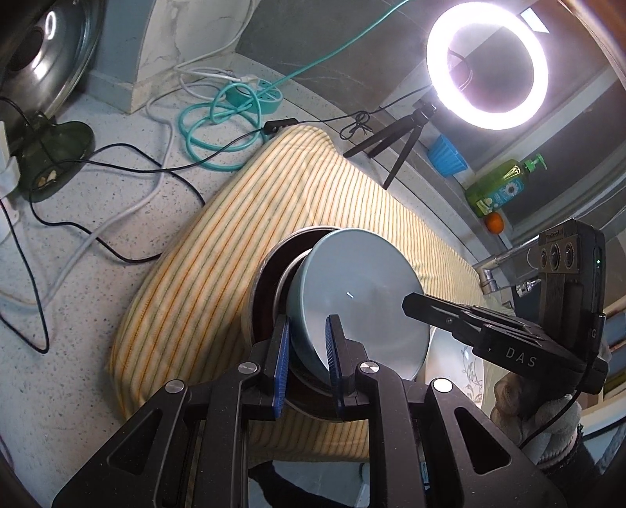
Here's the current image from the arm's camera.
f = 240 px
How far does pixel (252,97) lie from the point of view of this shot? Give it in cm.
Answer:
30.3 cm
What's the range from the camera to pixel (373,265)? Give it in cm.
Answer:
17.2 cm
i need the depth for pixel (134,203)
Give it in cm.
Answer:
20.3 cm
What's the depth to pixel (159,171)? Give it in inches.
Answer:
8.7 in
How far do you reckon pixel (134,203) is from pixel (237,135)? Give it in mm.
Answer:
193 mm
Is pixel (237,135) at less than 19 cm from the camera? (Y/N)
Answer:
N
